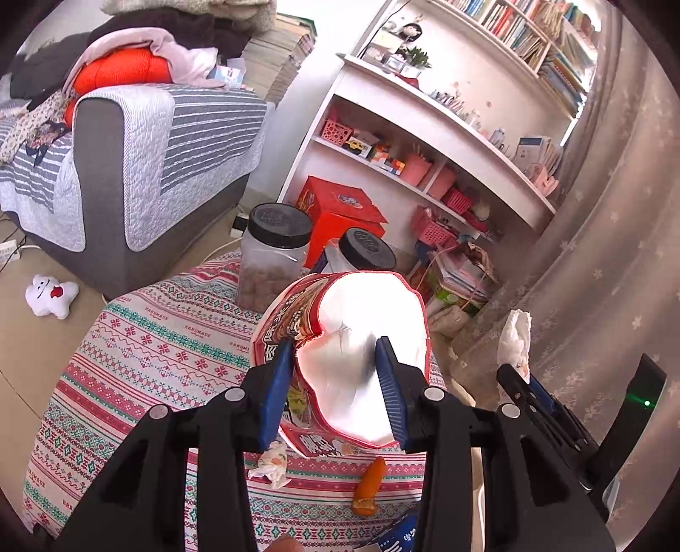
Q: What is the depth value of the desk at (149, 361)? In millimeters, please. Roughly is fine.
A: Roughly 258 mm.
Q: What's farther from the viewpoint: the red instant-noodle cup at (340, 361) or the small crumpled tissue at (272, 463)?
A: The small crumpled tissue, it's more distant.
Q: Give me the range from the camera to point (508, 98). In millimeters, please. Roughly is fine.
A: Maybe 810 mm.
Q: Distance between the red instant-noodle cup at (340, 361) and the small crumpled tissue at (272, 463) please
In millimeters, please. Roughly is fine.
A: Straight line: 204 mm.
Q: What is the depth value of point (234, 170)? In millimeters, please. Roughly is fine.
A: 778 mm.
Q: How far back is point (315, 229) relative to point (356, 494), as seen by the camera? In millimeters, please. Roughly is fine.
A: Roughly 597 mm farther from the camera.
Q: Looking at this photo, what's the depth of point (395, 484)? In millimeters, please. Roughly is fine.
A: Somewhere near 276 mm.
